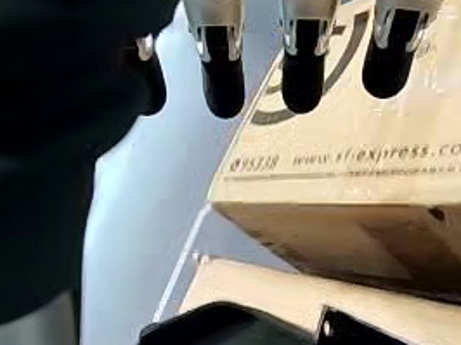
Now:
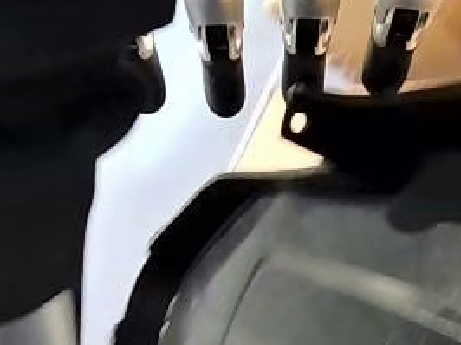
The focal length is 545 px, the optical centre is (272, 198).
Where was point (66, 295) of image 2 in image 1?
on the gripper
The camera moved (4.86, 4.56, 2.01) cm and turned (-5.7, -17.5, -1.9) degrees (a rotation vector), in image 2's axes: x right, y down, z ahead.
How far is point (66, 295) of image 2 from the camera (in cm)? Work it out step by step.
Same point in image 1: it moves with the camera, so can't triangulate
Depth by eye ≈ 6.5 cm
